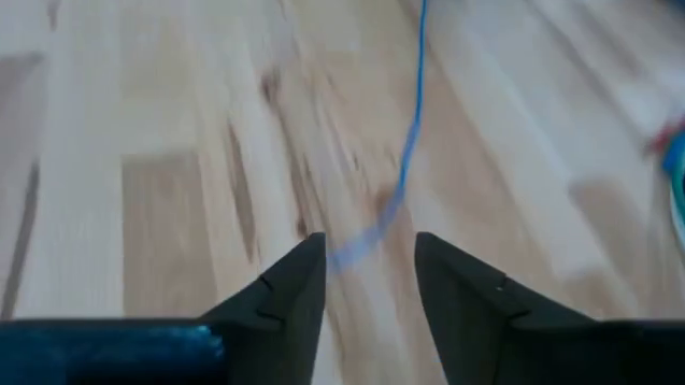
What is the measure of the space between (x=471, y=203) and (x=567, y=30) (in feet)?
0.627

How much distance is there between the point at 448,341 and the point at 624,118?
250mm

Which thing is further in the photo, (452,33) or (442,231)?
(452,33)

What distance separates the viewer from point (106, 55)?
0.815 ft

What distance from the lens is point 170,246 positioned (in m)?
0.187

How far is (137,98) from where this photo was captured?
0.231 m

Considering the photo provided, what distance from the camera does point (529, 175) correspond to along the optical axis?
215 millimetres

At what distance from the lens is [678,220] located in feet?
0.672

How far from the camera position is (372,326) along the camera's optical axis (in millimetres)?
172

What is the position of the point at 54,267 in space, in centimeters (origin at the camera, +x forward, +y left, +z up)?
(17.9, 15.1, -3.9)

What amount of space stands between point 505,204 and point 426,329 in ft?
0.294

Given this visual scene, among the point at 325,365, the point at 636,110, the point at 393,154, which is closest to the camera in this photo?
the point at 325,365

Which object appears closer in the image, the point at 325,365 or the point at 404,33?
the point at 325,365

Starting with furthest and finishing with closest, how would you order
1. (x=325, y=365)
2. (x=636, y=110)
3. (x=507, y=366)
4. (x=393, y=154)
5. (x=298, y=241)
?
(x=636, y=110) → (x=393, y=154) → (x=298, y=241) → (x=325, y=365) → (x=507, y=366)

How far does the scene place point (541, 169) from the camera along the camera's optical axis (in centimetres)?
21.8

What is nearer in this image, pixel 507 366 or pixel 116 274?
pixel 507 366

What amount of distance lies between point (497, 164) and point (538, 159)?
0.028m

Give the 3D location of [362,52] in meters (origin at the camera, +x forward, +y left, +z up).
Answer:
(0.259, -0.015, 0.106)

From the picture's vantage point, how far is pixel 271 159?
214mm

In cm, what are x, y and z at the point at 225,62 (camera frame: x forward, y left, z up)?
(24.9, 8.5, 9.4)

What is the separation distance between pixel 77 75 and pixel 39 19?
2.89 inches

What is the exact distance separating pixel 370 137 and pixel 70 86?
0.208m

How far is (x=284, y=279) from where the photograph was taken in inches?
2.80
